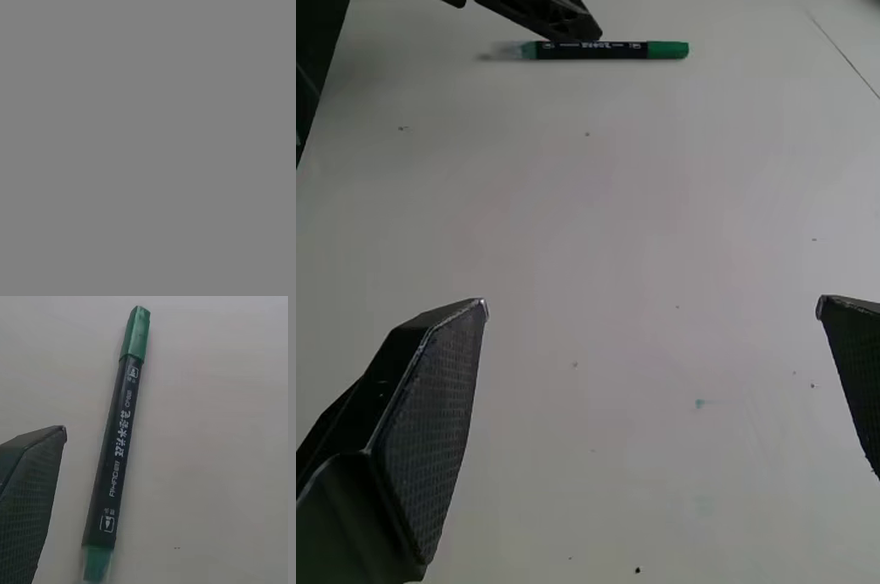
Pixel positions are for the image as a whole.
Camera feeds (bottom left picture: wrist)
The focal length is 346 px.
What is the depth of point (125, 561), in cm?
12.7
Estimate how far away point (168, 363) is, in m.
0.168
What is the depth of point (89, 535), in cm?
12.5
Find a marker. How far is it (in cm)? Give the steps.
Location: (119, 436)
Endpoints: (98, 460), (126, 465)
Apparent size = sqrt((126 - 98)**2 + (465 - 460)**2) = 28 px
True size ~ 1.1 cm
Distance = focal length * true size / apparent size = 346 * 1.1 / 28 = 13.6 cm
